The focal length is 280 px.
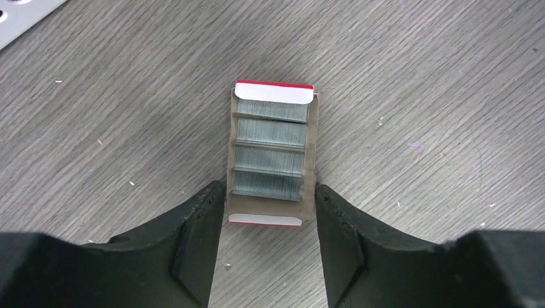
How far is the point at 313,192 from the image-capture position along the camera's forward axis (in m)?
0.146

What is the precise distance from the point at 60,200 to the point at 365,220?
0.160 m

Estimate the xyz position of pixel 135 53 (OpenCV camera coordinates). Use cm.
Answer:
(-6.8, -5.1, 13.8)

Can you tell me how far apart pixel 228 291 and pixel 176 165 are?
81 millimetres

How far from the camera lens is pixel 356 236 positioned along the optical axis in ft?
0.253

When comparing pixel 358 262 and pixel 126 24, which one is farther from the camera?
pixel 126 24

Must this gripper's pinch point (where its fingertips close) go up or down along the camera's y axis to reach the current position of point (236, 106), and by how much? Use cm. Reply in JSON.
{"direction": "up", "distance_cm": 4.3}

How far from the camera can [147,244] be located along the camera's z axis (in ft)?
0.215

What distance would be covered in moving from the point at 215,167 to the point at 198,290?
0.216 feet

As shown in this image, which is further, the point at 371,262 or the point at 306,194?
the point at 306,194

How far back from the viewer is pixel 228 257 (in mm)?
159

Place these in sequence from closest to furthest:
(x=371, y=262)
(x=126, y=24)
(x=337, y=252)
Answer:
(x=371, y=262), (x=337, y=252), (x=126, y=24)

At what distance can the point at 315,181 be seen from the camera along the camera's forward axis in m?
0.151

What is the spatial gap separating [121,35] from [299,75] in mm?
91

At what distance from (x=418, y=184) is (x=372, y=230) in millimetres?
87

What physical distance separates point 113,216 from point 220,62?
0.103m

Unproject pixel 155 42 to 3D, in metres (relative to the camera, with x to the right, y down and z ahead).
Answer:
(-0.058, -0.057, 0.137)

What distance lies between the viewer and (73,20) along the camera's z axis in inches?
5.30

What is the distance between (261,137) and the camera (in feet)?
0.471

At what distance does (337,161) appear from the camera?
0.490 feet

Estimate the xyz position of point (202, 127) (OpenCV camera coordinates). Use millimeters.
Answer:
(-36, -15, 145)

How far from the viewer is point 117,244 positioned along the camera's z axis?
66 mm

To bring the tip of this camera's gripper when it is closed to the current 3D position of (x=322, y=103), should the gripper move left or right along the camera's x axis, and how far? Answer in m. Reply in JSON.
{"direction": "right", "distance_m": 0.028}

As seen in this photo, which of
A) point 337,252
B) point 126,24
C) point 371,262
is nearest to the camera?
point 371,262

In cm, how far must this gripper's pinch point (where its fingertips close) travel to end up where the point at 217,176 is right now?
2.8

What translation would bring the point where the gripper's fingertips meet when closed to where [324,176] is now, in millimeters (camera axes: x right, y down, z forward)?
(31, -7, 1)
